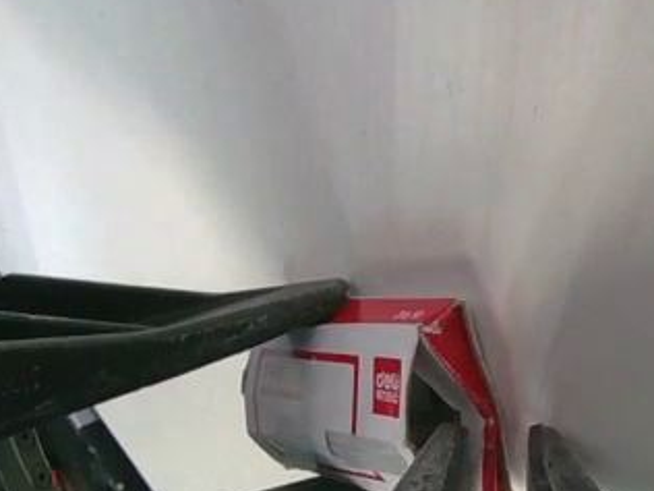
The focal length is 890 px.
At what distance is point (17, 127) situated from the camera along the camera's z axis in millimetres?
395

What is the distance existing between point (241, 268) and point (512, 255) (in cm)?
11.0

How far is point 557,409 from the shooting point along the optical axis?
13.7cm

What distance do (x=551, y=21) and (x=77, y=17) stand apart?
197 millimetres

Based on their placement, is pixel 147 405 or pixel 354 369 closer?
pixel 354 369

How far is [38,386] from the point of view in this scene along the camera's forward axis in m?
0.16

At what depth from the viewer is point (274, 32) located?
18.2cm

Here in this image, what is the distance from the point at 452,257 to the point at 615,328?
0.123 ft

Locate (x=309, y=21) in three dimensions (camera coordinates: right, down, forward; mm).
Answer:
(-2, -40, 170)

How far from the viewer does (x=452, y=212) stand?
0.485ft

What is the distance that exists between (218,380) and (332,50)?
143mm

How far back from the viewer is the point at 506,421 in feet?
0.49

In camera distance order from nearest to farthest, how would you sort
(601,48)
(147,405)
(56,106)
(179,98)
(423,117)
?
1. (601,48)
2. (423,117)
3. (179,98)
4. (56,106)
5. (147,405)

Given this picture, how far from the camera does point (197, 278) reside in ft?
0.88

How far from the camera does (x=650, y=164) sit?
10.7 cm

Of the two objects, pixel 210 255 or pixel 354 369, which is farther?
pixel 210 255

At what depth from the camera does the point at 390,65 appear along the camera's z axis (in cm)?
15.1

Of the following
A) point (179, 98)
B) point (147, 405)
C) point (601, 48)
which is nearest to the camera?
point (601, 48)

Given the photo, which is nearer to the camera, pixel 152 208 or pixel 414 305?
pixel 414 305

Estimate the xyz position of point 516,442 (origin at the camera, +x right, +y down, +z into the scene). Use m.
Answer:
(0.033, 0.034, 0.150)

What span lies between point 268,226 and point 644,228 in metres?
0.12

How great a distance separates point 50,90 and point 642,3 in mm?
267

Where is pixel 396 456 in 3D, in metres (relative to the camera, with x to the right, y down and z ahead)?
(0.012, 0.037, 0.153)
